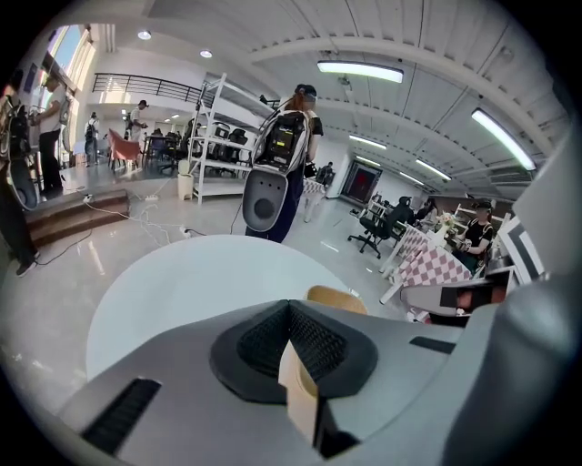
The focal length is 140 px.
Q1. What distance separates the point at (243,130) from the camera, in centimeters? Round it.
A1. 245 cm, roughly.

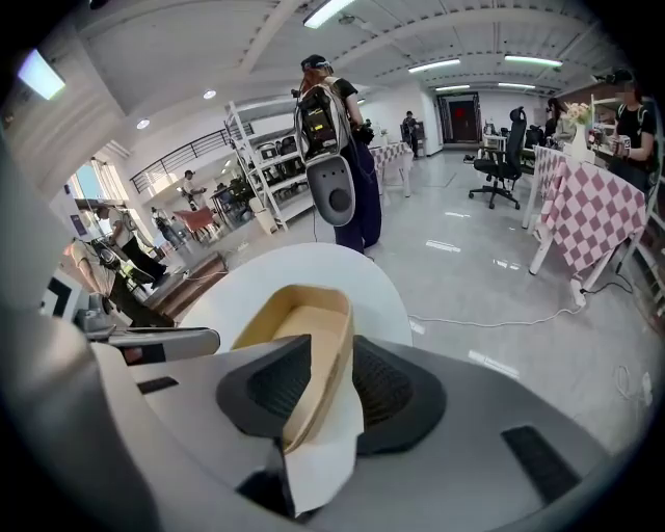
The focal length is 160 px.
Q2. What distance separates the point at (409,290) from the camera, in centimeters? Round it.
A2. 93 cm, roughly.

